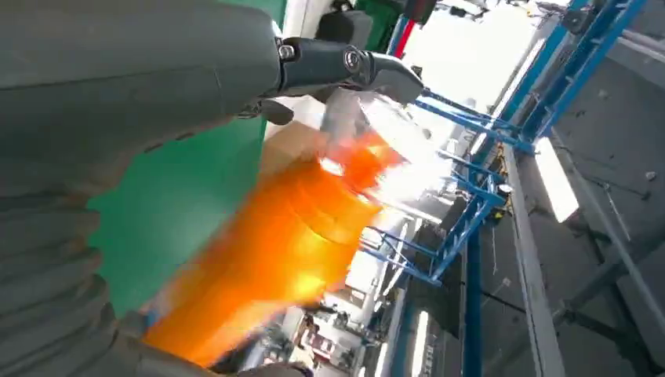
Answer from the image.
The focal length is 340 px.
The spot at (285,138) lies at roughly 41 in from the camera.
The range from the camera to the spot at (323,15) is 39 in.
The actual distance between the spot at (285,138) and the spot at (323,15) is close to 15 in.
